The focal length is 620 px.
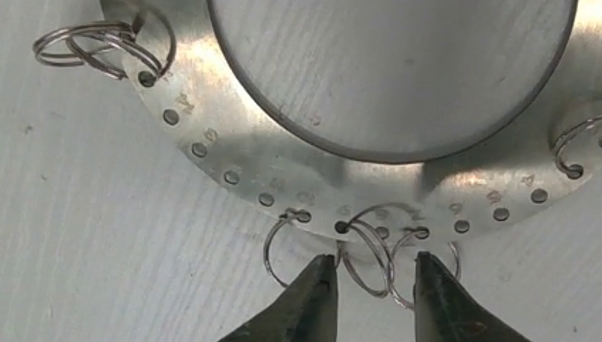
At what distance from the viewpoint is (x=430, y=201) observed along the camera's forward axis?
6.73 inches

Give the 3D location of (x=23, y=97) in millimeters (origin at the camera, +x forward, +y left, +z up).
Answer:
(181, 75, 20)

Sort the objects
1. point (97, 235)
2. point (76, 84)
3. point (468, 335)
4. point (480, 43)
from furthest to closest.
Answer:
point (97, 235) > point (76, 84) > point (480, 43) > point (468, 335)

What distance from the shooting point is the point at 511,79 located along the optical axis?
150 millimetres

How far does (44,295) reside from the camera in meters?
0.219

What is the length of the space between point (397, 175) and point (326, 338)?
0.215 ft

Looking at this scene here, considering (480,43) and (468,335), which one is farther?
(480,43)

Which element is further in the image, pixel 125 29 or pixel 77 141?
pixel 77 141

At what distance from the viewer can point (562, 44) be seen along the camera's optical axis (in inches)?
5.63

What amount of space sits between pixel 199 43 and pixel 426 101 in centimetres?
6.0

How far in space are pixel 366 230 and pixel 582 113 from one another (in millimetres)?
69

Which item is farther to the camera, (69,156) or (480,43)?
(69,156)

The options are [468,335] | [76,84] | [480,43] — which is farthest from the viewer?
[76,84]

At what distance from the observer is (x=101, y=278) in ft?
0.688

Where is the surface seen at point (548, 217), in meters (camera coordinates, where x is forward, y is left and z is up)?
(0.166, -0.070, -0.013)

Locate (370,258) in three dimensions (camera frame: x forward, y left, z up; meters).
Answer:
(0.185, -0.022, -0.027)

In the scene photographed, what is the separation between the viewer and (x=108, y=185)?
0.190 metres

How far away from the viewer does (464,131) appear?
159mm

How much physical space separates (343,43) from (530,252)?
0.081 m

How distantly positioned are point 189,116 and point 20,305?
104 millimetres

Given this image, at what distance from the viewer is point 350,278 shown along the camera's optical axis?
0.625ft

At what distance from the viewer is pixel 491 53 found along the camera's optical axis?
14.8 cm

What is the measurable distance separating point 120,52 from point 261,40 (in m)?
0.038
